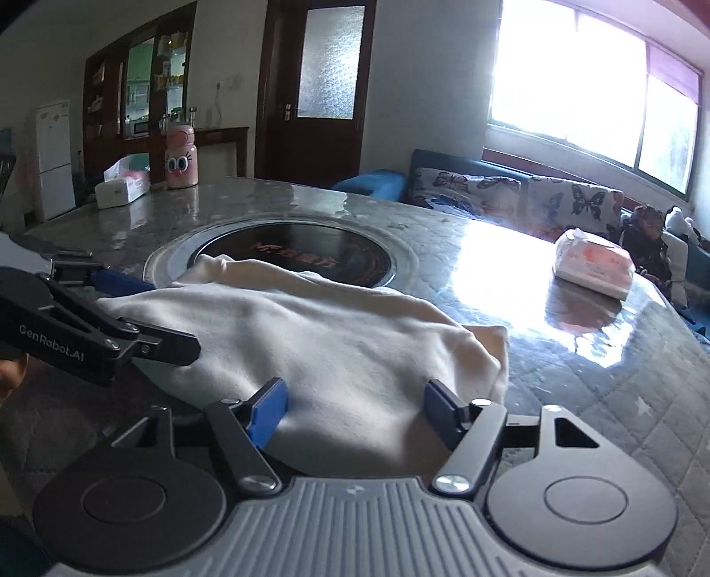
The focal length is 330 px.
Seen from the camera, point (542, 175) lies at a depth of 1876 mm.
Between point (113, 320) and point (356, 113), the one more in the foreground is point (113, 320).
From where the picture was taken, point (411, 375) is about 180 mm away.
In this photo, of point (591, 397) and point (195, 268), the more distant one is point (195, 268).
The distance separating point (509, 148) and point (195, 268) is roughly 2516 mm.
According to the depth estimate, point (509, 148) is 2082 mm from the camera.
